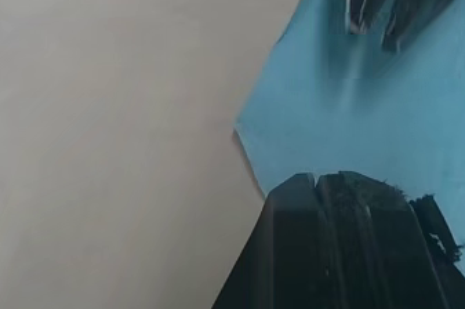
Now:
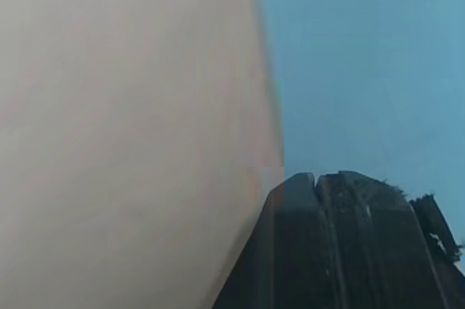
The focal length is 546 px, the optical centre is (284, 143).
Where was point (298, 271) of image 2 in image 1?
on the gripper
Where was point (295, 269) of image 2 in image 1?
on the gripper
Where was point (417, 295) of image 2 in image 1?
on the gripper
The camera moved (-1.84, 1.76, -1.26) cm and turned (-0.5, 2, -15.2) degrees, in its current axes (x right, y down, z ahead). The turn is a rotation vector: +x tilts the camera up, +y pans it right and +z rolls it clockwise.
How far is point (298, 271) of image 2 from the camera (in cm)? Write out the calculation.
Match in image 1: it moves with the camera, so can't triangulate
Estimated depth ≈ 6.2 cm
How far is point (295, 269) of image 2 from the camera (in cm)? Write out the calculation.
Match in image 1: it moves with the camera, so can't triangulate
Estimated depth ≈ 6.3 cm
